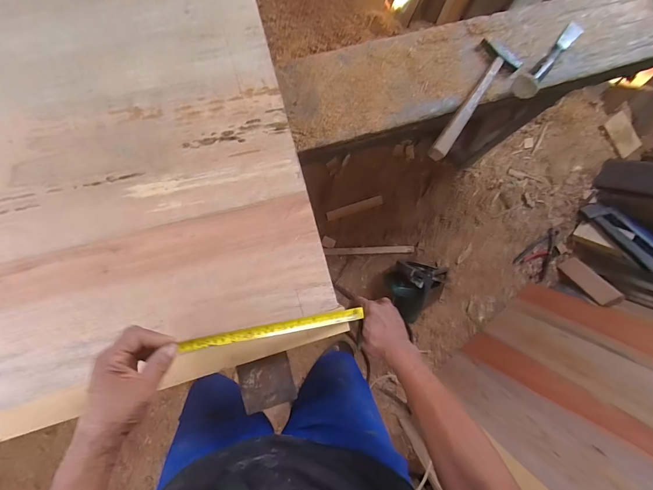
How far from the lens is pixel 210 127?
542 mm

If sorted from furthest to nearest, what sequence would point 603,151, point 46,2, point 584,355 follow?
point 603,151
point 584,355
point 46,2

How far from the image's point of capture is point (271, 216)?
539 mm

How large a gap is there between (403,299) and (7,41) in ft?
3.516

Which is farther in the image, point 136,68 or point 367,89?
point 367,89

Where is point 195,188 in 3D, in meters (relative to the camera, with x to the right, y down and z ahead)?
(-0.206, -0.090, 0.532)

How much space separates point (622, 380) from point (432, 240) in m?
0.663

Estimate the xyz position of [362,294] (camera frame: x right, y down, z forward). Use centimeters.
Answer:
(12.8, 17.6, 120.8)

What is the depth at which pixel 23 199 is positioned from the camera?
49.2cm

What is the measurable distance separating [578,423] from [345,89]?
3.249 feet

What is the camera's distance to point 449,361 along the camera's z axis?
4.009 feet

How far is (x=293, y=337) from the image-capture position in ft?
1.801

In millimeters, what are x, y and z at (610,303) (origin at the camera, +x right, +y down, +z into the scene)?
(914, 189, 1086)

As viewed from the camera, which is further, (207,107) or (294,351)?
(294,351)

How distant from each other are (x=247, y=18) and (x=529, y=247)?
1210mm

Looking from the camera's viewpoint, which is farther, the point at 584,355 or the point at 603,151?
the point at 603,151

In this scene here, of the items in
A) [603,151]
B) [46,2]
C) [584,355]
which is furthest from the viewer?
[603,151]

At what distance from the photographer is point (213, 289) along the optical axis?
51.9cm

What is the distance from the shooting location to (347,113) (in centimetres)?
62.4

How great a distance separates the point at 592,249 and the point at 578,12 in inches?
34.03

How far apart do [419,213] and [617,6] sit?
2.364 feet

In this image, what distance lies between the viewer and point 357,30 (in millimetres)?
1058

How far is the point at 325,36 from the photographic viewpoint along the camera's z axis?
104.8 centimetres
